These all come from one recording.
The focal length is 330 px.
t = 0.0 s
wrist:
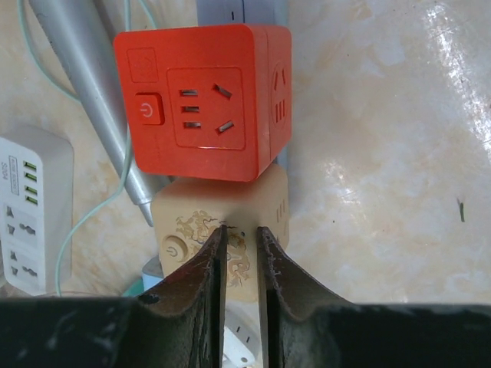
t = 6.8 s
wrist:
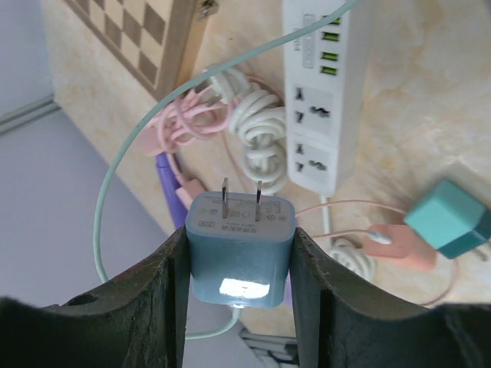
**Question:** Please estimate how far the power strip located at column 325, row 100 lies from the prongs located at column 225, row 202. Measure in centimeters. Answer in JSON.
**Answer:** {"value_cm": 13.8}

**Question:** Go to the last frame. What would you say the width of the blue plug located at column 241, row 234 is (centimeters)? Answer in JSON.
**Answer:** {"value_cm": 4.0}

